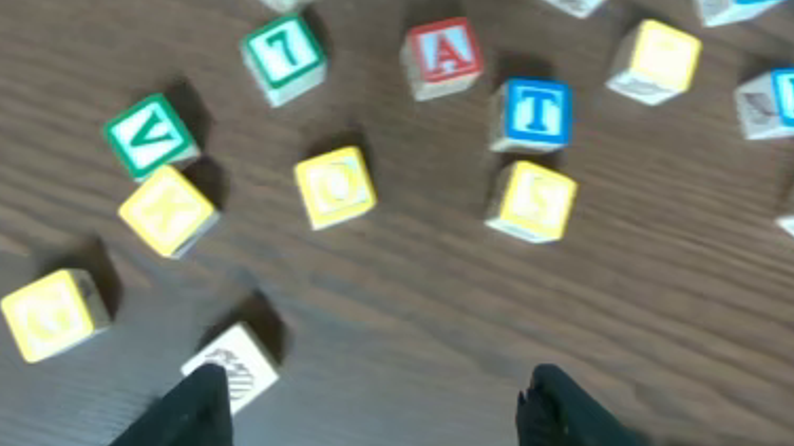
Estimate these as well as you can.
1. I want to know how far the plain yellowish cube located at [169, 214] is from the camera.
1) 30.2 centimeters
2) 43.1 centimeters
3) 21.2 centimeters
1
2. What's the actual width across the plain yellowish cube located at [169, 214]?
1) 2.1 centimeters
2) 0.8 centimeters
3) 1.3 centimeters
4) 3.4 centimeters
4
